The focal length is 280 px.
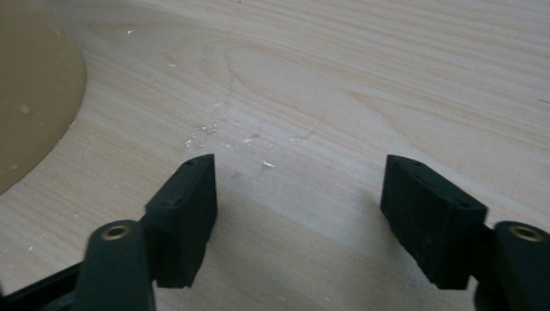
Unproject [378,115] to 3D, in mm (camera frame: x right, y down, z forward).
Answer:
(48, -18, 129)

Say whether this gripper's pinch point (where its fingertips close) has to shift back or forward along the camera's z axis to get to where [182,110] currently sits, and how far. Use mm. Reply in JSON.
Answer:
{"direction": "forward", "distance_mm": 20}

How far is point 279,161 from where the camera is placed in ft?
0.39

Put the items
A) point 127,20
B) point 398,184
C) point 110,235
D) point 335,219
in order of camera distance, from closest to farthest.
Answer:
point 110,235 → point 398,184 → point 335,219 → point 127,20

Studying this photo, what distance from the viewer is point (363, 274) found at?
0.314ft

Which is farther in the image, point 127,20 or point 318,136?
point 127,20

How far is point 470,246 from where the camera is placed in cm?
6.4

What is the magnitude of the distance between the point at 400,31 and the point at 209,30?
0.11m

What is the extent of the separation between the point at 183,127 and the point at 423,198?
99mm

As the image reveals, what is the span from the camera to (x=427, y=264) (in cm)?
7.0

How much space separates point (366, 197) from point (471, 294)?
0.141ft

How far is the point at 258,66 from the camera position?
0.479 feet

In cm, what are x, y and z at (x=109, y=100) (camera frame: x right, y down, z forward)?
(-8.0, -2.7, 13.6)

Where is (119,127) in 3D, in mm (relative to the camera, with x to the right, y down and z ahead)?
(-70, -13, 128)

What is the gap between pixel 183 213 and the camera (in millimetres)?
65

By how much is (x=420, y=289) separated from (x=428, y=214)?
4.0 cm

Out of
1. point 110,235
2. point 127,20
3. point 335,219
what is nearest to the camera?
point 110,235

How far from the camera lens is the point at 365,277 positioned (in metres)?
0.10

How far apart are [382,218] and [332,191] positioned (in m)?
0.02

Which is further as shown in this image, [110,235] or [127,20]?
[127,20]

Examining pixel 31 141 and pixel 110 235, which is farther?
pixel 31 141

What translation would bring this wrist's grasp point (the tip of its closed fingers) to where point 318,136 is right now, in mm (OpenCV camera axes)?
(10, -15, 12)

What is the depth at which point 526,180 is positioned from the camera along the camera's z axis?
0.11 metres

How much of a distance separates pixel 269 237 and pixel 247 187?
2.2 centimetres

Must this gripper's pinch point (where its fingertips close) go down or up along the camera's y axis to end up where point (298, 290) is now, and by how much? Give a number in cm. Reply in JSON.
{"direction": "down", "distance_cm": 3.9}

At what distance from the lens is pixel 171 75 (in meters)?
0.14

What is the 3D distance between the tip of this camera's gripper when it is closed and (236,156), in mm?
27
